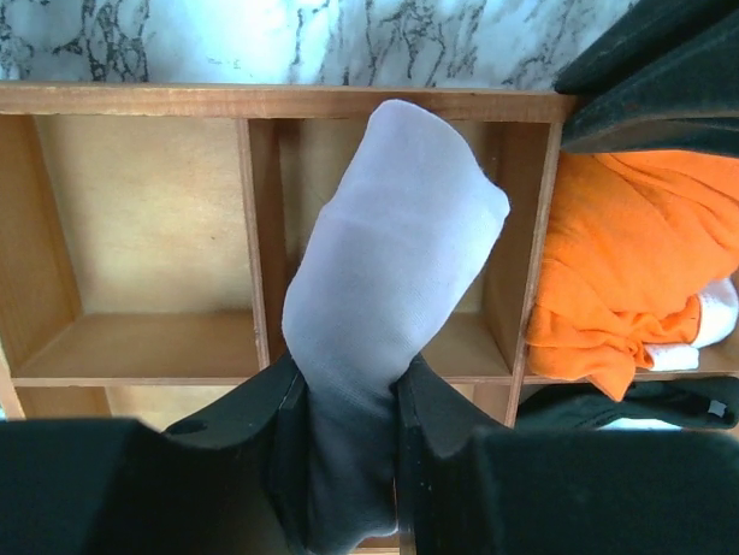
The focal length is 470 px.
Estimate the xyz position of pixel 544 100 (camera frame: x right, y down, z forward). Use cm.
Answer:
(4.5, -4.5, 12.0)

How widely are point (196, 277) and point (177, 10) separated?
3.75 inches

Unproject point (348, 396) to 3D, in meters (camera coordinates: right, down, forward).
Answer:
(-0.004, 0.024, 0.095)

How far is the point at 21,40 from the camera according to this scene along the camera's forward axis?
0.16m

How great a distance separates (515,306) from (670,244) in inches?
1.90

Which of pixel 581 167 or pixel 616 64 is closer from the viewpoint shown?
pixel 616 64

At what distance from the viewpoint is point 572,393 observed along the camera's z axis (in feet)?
0.57

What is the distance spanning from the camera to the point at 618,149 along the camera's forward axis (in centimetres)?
12.4

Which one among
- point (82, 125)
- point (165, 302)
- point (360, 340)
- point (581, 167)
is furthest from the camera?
point (165, 302)

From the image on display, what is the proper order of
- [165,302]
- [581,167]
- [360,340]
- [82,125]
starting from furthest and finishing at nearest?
[165,302] → [82,125] → [581,167] → [360,340]

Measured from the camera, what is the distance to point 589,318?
144mm

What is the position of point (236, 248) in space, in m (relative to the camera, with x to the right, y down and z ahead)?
(-0.053, -0.011, 0.187)

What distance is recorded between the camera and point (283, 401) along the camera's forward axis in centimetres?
8.7

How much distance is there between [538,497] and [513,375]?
5.18 inches

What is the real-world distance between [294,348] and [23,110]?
3.74 inches

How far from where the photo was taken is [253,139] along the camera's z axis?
0.13 meters

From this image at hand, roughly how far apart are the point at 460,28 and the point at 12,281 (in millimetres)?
171

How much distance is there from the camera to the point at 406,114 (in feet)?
0.32

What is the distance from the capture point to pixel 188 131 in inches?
6.67

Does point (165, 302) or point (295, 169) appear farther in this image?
point (165, 302)

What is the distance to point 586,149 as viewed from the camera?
0.13 m

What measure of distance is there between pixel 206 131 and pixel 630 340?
0.532 feet
